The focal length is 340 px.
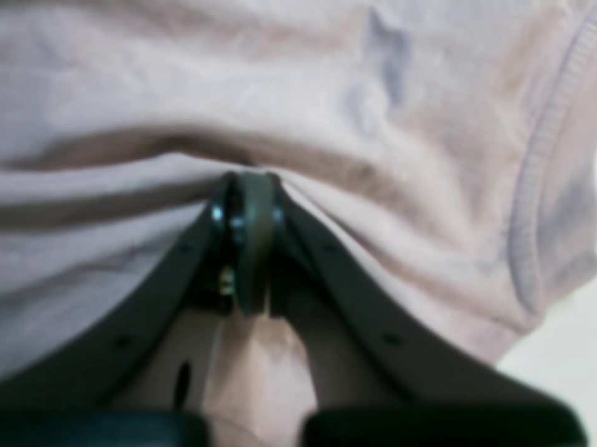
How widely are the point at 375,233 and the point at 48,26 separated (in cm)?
12.0

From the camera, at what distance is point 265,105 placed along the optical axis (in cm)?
10.8

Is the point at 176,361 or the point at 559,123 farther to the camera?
the point at 559,123

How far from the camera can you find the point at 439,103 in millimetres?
121

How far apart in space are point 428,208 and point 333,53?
0.202 feet

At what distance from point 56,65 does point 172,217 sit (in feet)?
0.19

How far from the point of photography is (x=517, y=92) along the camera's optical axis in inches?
5.06

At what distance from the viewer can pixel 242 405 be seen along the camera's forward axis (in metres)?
0.11

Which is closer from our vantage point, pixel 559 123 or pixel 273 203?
pixel 273 203

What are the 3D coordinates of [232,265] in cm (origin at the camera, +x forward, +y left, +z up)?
(9.7, 1.9, -1.2)

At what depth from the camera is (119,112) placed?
0.320 ft

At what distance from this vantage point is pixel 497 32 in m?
0.12

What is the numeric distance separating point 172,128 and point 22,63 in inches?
1.92

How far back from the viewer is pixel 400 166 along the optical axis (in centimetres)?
11.7

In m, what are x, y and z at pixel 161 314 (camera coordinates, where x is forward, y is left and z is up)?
(0.062, 0.026, -0.017)

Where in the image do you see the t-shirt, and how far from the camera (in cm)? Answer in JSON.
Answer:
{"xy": [110, 92], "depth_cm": 9.8}

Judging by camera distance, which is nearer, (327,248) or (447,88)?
(327,248)

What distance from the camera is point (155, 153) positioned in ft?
0.34
